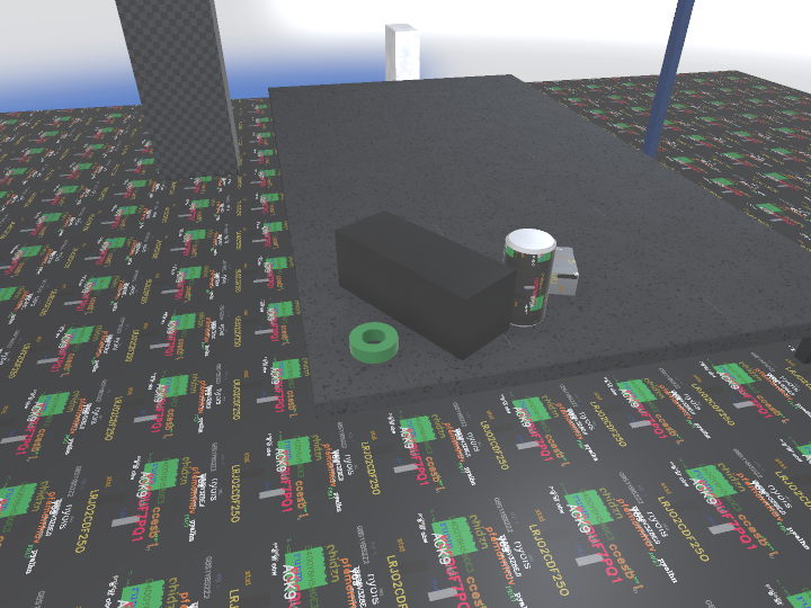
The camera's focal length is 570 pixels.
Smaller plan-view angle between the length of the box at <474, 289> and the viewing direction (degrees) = 44
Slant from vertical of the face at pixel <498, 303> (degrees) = 0
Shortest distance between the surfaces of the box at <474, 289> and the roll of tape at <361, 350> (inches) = 1.2
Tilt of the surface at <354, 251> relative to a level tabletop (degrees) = 90
